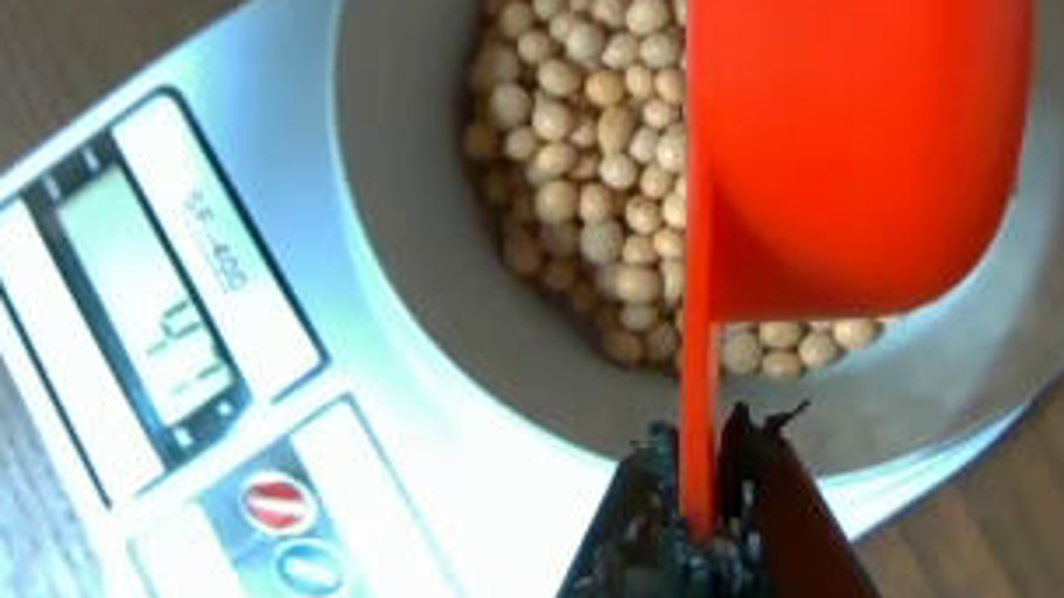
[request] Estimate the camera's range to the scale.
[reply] The distance between the lens and the scale is 21.7 cm.
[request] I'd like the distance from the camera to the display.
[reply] The display lies at roughly 22.7 cm from the camera.
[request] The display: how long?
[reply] The true length of the display, not its pixel size, is 5.1 cm.
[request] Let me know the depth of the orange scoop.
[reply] In this image, the depth of the orange scoop is roughly 9.2 cm.
